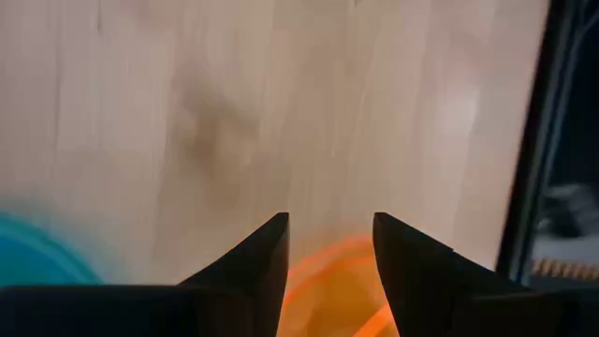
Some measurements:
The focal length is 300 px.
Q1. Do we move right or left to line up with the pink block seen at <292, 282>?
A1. no pink block in view

